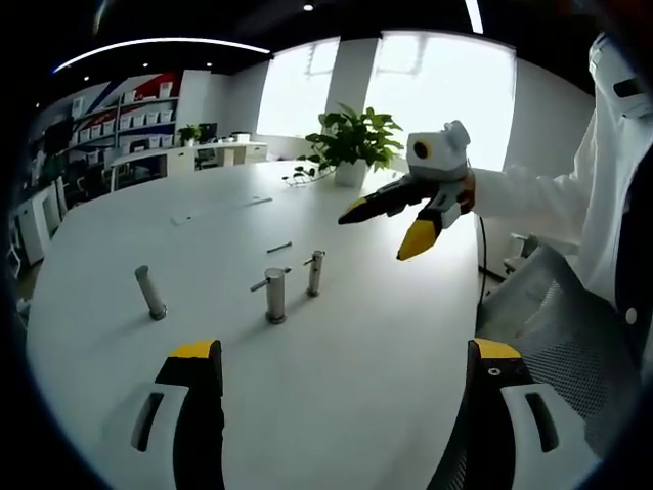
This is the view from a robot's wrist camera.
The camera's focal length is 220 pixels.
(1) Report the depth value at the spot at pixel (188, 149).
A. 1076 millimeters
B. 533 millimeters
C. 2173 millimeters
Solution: C. 2173 millimeters
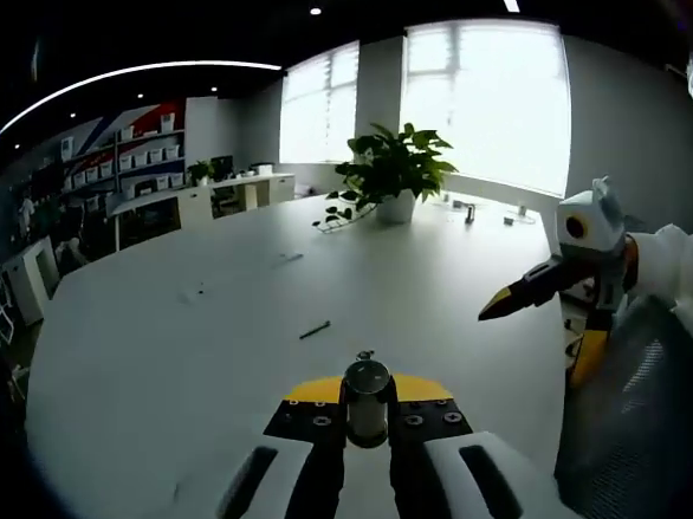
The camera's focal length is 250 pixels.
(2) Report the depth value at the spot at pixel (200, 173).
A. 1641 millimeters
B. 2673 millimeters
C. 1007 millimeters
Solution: B. 2673 millimeters
